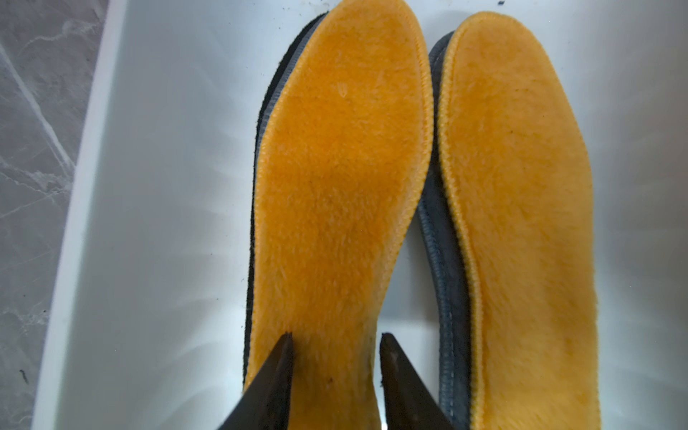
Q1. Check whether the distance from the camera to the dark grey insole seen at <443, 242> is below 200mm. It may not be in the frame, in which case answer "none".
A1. yes

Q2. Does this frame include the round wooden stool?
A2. no

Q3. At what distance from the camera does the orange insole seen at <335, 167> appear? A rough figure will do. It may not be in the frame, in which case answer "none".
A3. ~101mm

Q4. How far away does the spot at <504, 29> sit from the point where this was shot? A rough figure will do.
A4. ~127mm

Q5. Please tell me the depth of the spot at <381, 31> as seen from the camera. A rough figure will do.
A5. ~117mm

